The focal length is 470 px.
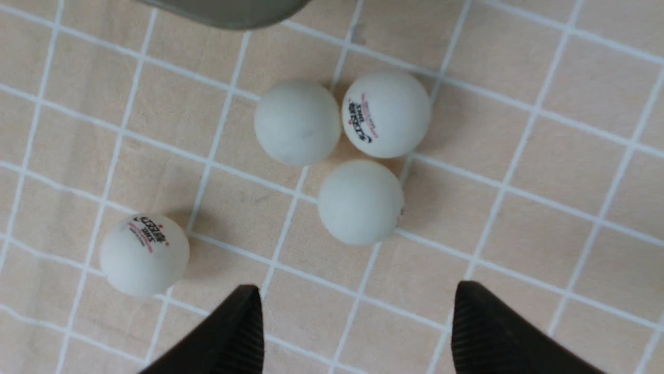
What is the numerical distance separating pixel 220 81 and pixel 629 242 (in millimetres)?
217

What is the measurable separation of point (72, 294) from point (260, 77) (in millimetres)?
159

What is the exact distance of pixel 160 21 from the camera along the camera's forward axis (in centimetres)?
23.7

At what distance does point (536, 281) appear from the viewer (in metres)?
0.237

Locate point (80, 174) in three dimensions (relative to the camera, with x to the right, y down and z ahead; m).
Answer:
(-0.139, -0.011, 0.251)

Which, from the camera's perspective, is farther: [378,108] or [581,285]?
[581,285]

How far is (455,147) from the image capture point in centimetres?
23.2

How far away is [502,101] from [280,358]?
17.5 cm

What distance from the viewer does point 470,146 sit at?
23.1 centimetres

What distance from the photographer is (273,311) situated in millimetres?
251

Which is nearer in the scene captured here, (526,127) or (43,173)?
(526,127)

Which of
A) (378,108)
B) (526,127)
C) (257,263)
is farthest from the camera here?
(257,263)

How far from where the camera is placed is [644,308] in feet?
0.766

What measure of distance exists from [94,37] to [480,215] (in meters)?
0.215

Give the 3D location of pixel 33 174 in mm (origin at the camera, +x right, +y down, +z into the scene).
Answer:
(-165, -11, 253)

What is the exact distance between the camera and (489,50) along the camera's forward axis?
0.739 ft

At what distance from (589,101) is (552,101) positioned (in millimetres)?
17

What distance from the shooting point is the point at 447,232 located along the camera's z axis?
0.238 meters

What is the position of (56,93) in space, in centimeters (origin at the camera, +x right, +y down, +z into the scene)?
(-14.9, -5.3, 24.6)

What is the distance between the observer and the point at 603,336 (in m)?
0.237

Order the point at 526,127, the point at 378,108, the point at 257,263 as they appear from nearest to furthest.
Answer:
the point at 378,108 < the point at 526,127 < the point at 257,263

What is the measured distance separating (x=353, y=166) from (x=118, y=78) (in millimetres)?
133
